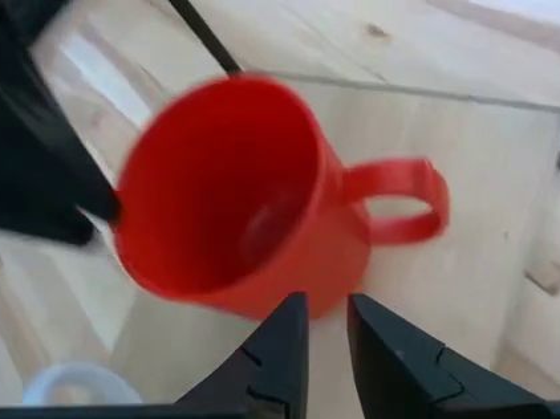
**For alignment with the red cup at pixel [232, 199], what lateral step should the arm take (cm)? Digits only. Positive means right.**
-4.2

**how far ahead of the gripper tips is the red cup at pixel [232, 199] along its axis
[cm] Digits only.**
10.6

